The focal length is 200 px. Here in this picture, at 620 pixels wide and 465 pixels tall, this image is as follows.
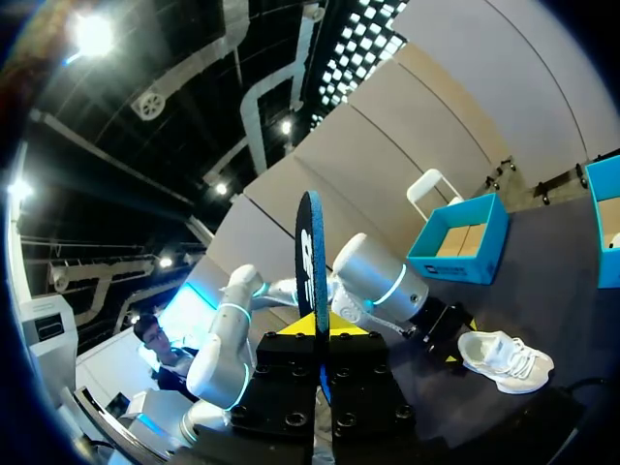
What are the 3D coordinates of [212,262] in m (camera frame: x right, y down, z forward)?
(-1.145, 0.245, 1.872)

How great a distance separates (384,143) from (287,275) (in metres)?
1.631

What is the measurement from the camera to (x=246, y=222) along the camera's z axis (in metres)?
1.694

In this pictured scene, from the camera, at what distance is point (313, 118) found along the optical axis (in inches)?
208.84

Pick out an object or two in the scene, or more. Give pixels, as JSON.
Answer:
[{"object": "insole", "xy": [311, 256]}, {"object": "shoe", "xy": [504, 357]}]

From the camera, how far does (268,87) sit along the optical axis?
156.83 inches

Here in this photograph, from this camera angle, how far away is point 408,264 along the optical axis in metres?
1.038

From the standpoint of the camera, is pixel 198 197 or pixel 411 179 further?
pixel 198 197

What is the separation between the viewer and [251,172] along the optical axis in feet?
19.483

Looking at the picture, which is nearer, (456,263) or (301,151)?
(456,263)

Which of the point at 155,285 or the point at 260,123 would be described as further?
the point at 155,285

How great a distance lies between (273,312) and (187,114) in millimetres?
4237

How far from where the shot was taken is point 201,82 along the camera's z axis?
2545 mm

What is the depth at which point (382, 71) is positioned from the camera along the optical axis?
1.585 m

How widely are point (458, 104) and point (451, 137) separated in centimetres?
44.4

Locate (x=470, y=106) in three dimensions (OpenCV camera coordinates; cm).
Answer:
(168.1, -151.9, 151.2)

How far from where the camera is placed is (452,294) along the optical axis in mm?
620

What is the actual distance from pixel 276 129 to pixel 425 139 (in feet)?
16.432
